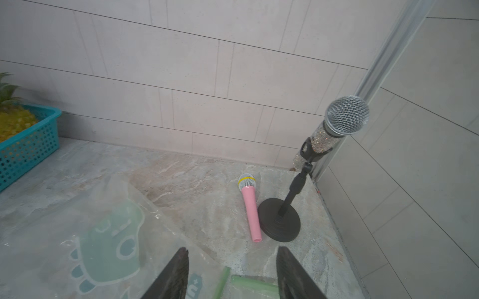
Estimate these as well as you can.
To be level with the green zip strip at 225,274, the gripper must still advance 5.6 inches.
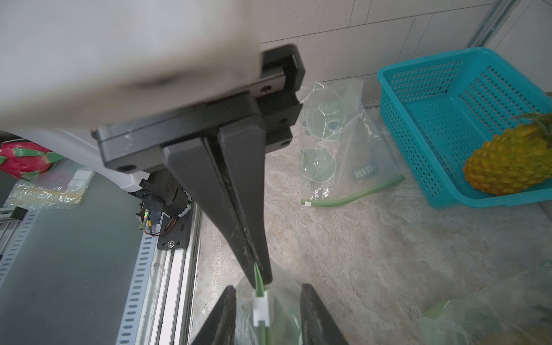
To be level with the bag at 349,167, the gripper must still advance 15.1 inches.
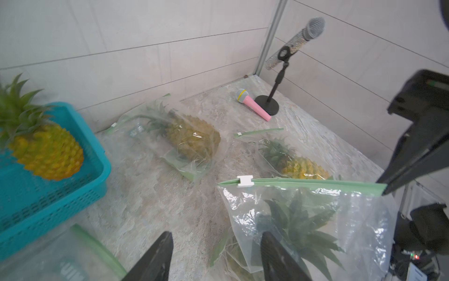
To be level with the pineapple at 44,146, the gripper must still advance 8.2 inches.
